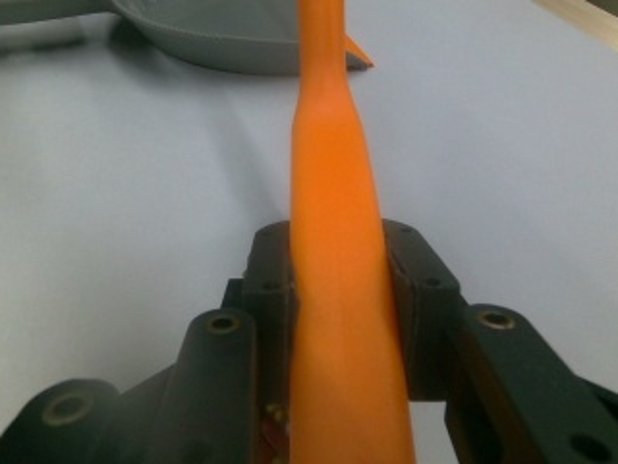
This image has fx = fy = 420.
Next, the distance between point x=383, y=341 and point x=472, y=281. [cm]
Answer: Close to 11 centimetres.
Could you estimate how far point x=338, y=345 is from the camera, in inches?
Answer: Close to 3 inches.
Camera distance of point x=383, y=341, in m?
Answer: 0.08 metres or so.
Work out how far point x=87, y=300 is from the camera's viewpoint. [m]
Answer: Close to 0.16 metres.
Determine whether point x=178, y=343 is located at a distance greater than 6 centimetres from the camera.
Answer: Yes
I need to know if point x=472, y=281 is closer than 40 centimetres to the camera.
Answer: Yes
